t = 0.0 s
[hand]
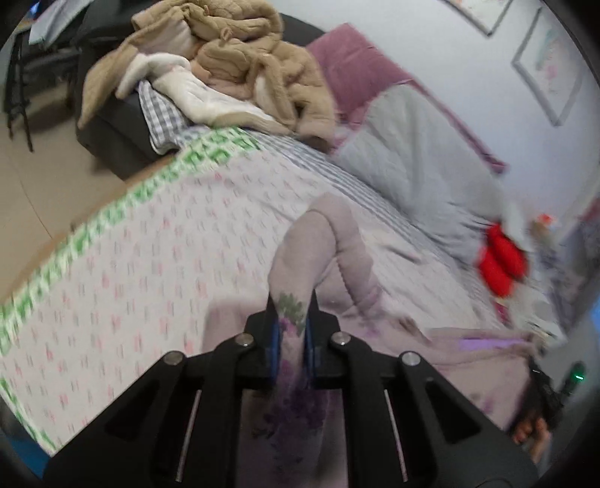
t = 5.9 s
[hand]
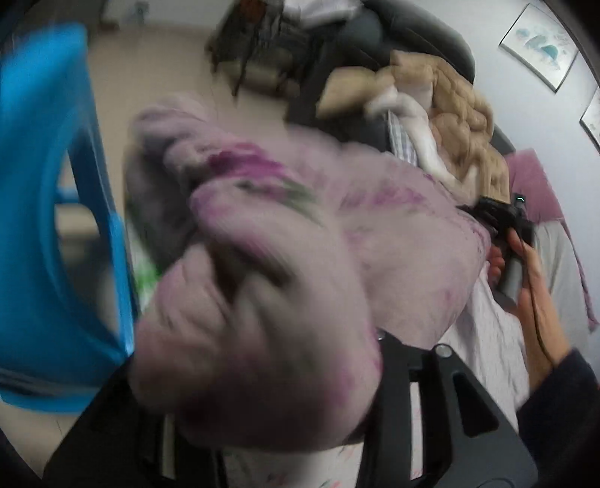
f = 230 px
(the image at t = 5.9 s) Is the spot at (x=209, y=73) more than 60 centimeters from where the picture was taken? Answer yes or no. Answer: Yes.
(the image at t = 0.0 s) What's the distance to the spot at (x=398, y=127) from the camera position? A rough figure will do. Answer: The spot at (x=398, y=127) sits about 68 centimeters away.
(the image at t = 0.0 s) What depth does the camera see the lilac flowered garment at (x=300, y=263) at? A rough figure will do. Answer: That's 10 centimeters.
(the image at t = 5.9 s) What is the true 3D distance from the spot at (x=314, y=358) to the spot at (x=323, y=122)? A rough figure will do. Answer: It comes to 97 centimeters.
